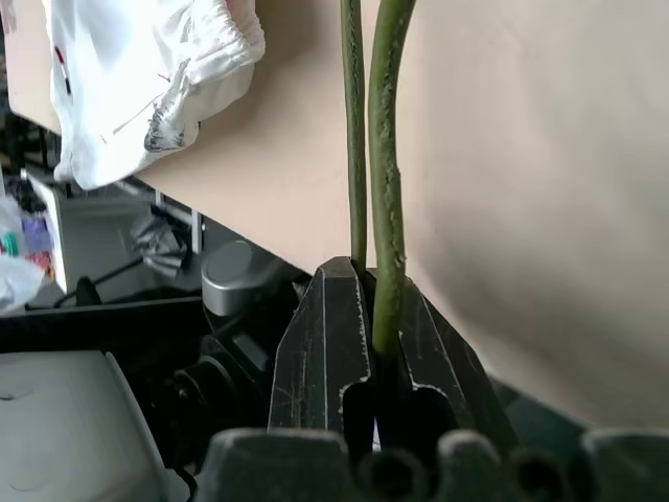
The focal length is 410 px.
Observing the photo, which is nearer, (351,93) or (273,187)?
(351,93)

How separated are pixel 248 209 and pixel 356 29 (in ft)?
0.32

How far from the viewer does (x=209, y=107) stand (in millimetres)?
161

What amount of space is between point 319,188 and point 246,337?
0.25 metres

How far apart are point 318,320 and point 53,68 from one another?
358mm

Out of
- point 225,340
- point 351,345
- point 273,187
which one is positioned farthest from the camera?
point 225,340

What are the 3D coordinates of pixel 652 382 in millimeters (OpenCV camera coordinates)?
(68, 28, 87)

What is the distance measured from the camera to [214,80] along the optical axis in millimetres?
145

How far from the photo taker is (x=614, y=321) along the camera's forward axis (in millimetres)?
90

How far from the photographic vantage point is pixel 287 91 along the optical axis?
5.50 inches

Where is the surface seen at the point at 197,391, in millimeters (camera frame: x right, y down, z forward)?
(-99, 104, 304)

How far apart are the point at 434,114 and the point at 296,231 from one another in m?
0.07

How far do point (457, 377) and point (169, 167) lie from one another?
7.58 inches

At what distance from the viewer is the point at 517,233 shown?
10.0 centimetres

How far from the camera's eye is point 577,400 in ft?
0.32

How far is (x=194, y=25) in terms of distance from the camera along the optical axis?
14.1cm

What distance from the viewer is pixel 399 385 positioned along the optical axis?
61 millimetres

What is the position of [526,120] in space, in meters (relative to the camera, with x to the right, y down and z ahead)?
(0.044, -0.030, 0.094)

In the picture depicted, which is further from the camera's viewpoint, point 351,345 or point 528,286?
point 528,286

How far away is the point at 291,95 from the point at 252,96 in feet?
0.07

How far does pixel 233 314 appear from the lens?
1.338 ft

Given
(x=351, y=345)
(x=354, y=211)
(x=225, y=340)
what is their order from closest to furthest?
(x=351, y=345) → (x=354, y=211) → (x=225, y=340)

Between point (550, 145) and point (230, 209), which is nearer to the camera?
point (550, 145)
